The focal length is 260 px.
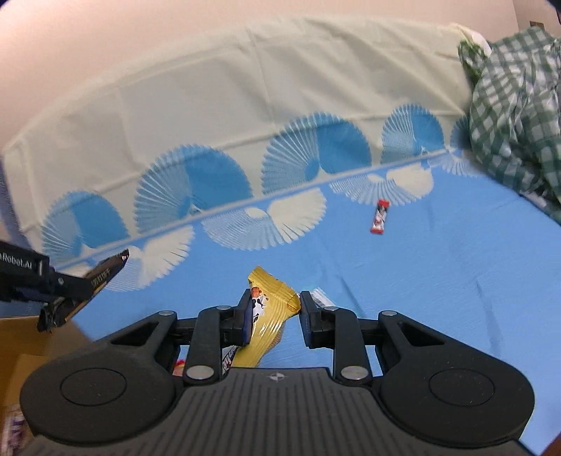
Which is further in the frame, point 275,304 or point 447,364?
point 275,304

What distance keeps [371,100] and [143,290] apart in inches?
26.32

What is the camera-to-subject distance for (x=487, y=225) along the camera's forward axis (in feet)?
1.292

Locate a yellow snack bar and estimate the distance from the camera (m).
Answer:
(269, 312), 0.127 m

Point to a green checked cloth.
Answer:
(515,105)

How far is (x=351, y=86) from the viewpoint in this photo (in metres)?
0.539

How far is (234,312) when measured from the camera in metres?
0.106

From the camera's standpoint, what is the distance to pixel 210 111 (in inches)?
19.76

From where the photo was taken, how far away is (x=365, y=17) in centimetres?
49.6

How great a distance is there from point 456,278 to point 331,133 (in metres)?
0.411

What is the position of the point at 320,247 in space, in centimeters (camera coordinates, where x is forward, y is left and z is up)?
(45.9, -7.5, -2.2)

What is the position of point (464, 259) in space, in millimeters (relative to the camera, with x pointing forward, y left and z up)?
(352, -309, -40)

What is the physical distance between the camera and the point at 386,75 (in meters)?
0.543

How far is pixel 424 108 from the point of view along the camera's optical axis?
0.591 metres

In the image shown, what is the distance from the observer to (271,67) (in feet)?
1.617

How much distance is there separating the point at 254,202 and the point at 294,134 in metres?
0.180

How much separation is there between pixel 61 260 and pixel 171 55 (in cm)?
56.8

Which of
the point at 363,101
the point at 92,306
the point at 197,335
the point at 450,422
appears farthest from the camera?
the point at 363,101

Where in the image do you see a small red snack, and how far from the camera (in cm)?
[379,215], 48.8 cm

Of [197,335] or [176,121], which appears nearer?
[197,335]
